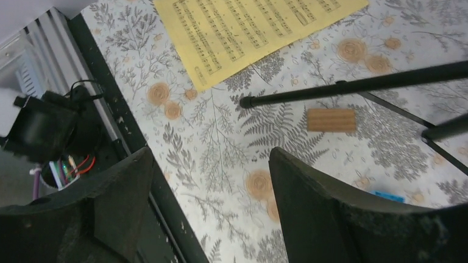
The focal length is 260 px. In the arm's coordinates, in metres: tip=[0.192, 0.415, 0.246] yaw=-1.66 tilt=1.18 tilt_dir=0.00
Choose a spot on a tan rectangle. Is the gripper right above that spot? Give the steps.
Tan rectangle: at (332, 119)
Spot straight below the gripper: (250, 180)
Error right in the image: about 0.115 m
Error up in the image: about 0.076 m
Image right, in the arm's axes = (cos(yaw), sin(yaw)) = (cos(-1.66), sin(-1.66)) = (-0.089, -0.996)
Image up, in the arm's axes = (-sin(yaw), cos(yaw)) = (0.996, -0.089)
Move = error right * image right + error up * image up = 0.115 * (-0.089, -0.996) + 0.076 * (0.996, -0.089) = (0.065, -0.121) m
Goal = tip + move = (0.192, 0.415) + (0.065, -0.121) = (0.257, 0.294) m
Length of the move = sqrt(0.065^2 + (-0.121)^2) = 0.137 m
Lined up (within 0.02 m)? 0.137 >= 0.02, so no
